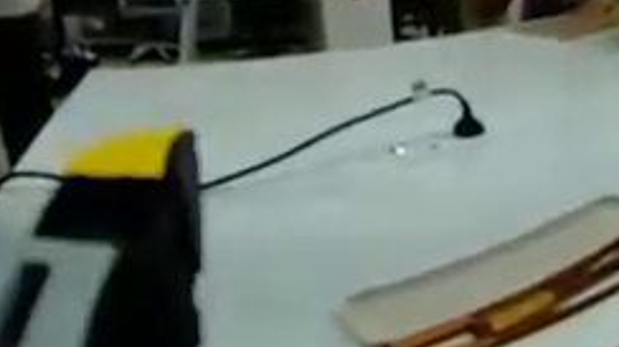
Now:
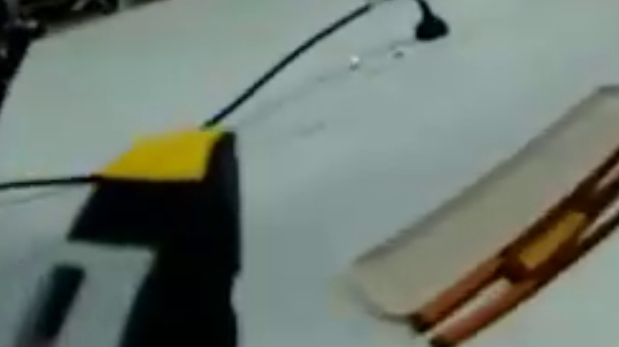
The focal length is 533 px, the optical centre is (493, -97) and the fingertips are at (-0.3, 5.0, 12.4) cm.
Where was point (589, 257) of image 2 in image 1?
[549, 329]
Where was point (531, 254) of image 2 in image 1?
[500, 318]
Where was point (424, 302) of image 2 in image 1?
[396, 338]
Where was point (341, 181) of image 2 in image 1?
[352, 237]
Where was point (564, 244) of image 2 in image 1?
[531, 315]
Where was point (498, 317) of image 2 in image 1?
out of view
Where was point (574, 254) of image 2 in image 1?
[537, 325]
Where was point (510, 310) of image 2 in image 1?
out of view
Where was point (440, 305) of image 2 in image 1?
[409, 342]
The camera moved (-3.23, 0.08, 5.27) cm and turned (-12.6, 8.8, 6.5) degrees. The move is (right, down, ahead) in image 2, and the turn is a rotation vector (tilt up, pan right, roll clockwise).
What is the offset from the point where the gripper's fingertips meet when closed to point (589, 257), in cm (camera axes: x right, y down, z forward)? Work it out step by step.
Same point in image 1: (549, 329)
Lens distortion: too large to triangulate
Estimated depth ≈ 22.8 cm
Right of the camera ≈ 5.0 cm
Down from the camera ≈ 18.3 cm
Offset = (right, down, depth) - fingertips = (5.0, 18.3, 22.8) - (-0.3, 5.0, 12.4) = (5.3, 13.3, 10.4) cm
Between the fingers? no
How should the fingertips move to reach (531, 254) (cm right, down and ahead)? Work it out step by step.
Same point in image 1: (500, 318)
Lens distortion: too large to triangulate
Estimated depth ≈ 23.2 cm
Right of the camera ≈ 2.0 cm
Down from the camera ≈ 18.2 cm
Offset = (right, down, depth) - fingertips = (2.0, 18.2, 23.2) - (-0.3, 5.0, 12.4) = (2.3, 13.2, 10.8) cm
Between the fingers? no
